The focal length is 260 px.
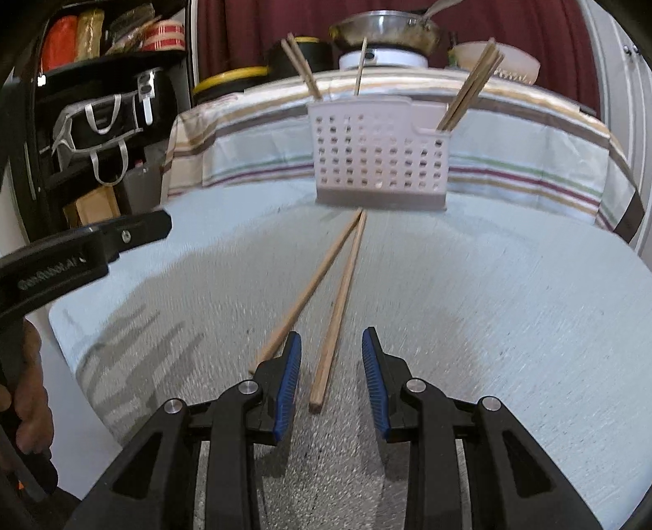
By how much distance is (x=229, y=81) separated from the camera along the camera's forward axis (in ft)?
2.074

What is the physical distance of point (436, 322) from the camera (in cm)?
15.0

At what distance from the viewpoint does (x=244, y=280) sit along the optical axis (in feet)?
0.688

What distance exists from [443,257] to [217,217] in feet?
1.034

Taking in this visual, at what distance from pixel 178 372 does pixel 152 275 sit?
0.153 meters

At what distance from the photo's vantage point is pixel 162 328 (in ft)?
0.538

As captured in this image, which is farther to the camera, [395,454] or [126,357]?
[126,357]

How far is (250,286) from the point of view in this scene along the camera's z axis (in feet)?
0.660

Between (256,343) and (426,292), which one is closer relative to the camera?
(256,343)

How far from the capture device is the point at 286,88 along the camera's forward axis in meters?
0.506

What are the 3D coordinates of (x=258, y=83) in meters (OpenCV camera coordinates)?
(-0.237, -0.633, 0.694)

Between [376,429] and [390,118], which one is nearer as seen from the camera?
[376,429]

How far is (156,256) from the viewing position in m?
0.271

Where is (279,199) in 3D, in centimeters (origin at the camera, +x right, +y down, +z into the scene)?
(-7.5, -10.5, 39.3)

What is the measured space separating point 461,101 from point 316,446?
0.338m

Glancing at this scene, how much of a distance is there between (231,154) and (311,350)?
2.110 feet

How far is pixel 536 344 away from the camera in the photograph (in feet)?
0.383

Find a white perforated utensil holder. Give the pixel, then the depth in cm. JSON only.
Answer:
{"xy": [380, 158], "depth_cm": 29.8}
